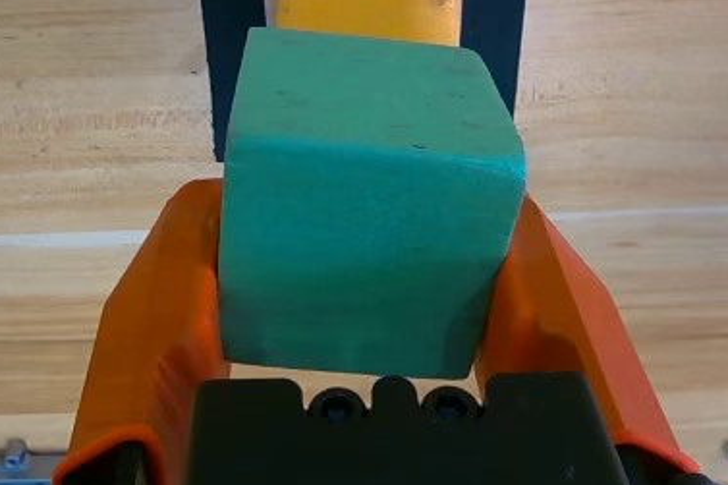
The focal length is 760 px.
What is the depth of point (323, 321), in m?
0.118
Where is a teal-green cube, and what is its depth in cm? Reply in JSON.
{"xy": [377, 155], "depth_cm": 10.3}
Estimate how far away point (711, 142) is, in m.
0.261
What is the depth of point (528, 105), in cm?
25.5
